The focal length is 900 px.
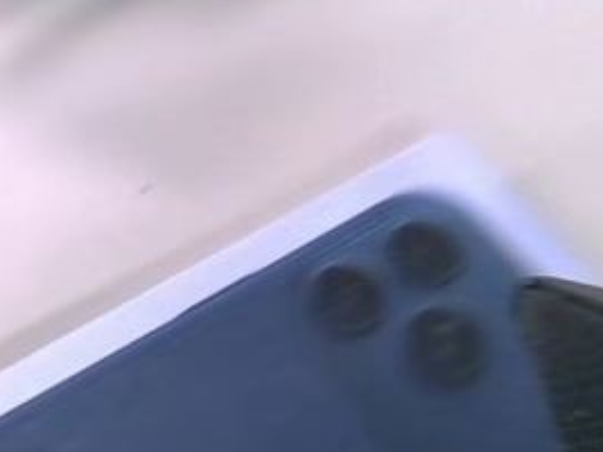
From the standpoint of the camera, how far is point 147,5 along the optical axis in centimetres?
25.5

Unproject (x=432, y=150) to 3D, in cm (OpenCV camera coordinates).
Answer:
(3.1, -1.8, 22.6)

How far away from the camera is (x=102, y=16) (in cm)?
25.3

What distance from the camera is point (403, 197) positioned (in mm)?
202

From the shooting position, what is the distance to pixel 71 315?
0.196m

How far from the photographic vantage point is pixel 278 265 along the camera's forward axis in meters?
0.187

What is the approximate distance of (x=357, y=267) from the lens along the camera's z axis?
185 mm

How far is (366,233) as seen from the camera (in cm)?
19.2

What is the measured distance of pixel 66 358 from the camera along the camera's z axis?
175 mm

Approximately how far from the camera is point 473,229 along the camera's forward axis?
0.634 ft
